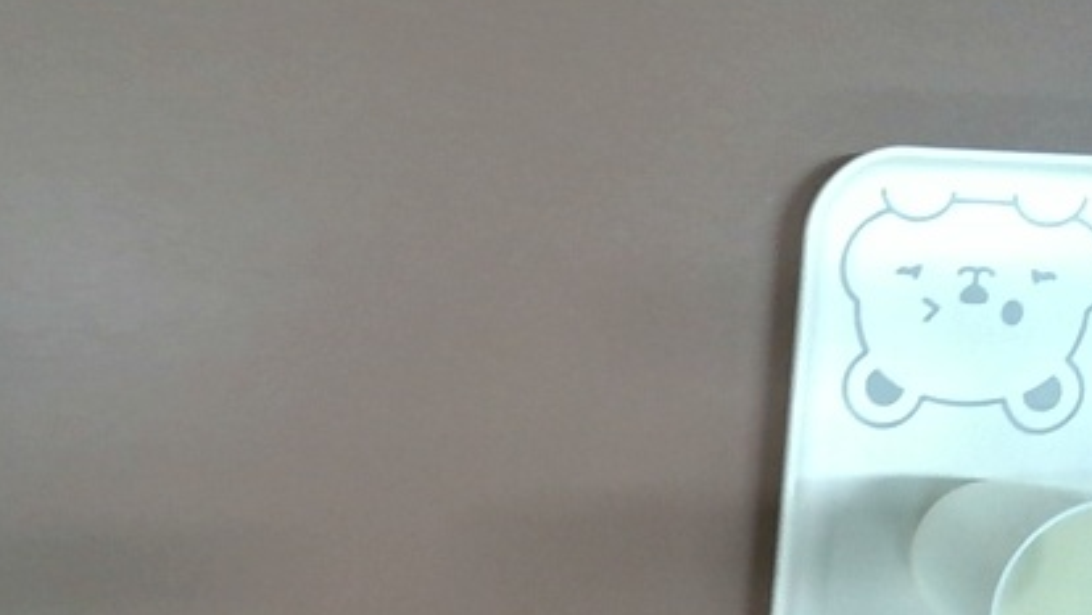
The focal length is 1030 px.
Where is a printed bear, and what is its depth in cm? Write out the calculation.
Location: (971, 291)
Edge pixels: (859, 309), (1086, 317)
Size in pixels = √((1086 - 859)² + (317 - 309)²) = 227 px
Physical size ≈ 8.8 cm
Distance = focal length × physical size / size in pixels = 1030 × 8.8 / 227 = 39.9 cm
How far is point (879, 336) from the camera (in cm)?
38.7
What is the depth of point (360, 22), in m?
0.374
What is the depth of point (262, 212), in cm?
38.4
